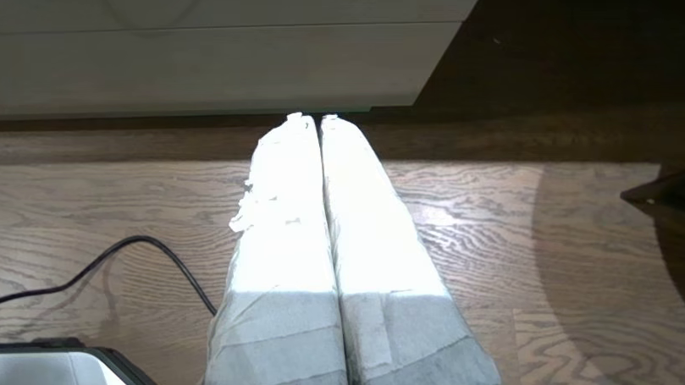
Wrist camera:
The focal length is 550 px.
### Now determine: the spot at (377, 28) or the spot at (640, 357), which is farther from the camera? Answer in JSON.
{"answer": "spot at (640, 357)"}

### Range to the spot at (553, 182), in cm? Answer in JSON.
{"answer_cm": 92.5}

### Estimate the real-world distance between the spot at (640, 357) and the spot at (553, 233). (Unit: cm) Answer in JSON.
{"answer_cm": 21.4}

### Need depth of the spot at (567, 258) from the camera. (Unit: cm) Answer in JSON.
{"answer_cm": 90.0}

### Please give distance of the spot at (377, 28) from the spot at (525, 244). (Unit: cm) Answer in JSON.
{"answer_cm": 44.0}

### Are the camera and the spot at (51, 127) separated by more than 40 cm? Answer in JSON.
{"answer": true}

